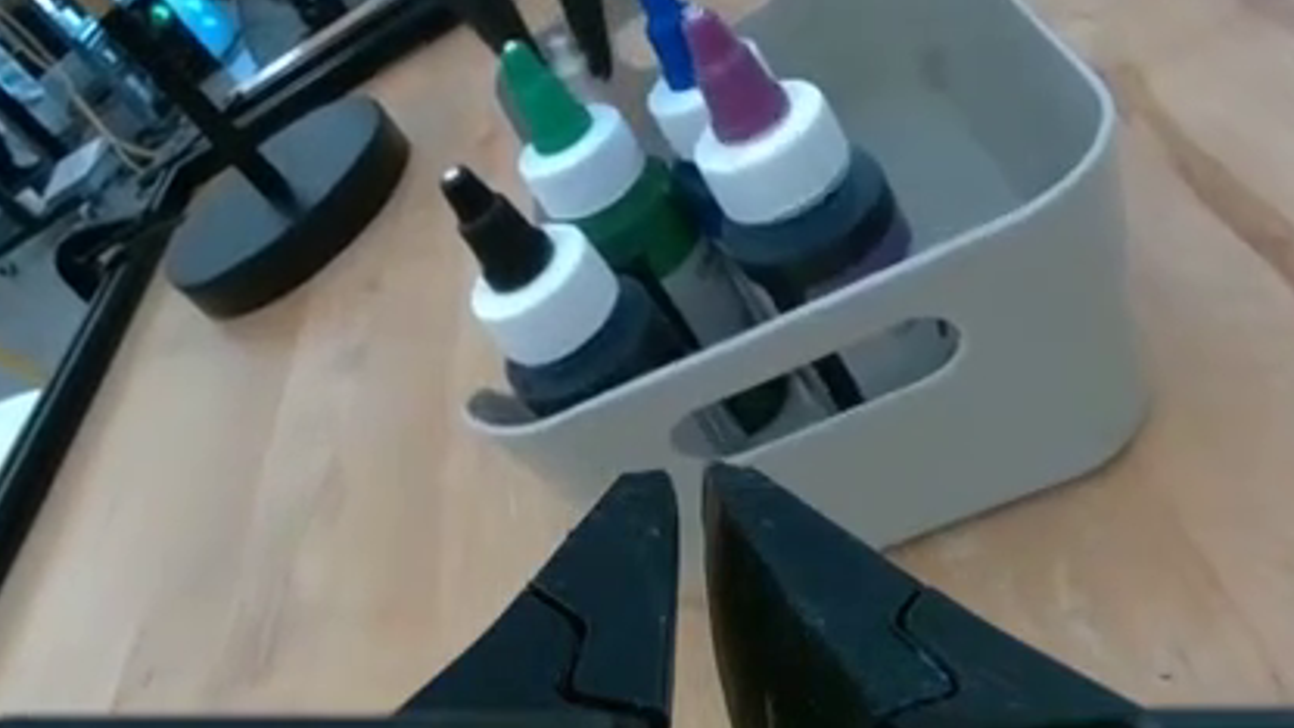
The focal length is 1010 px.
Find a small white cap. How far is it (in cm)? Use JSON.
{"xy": [545, 318], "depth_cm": 20.2}
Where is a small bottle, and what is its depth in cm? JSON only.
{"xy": [813, 231], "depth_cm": 20.4}
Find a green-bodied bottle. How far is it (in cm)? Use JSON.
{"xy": [598, 185], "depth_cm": 23.7}
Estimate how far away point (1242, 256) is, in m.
0.245
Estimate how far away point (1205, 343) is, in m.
0.234
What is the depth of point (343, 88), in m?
0.719
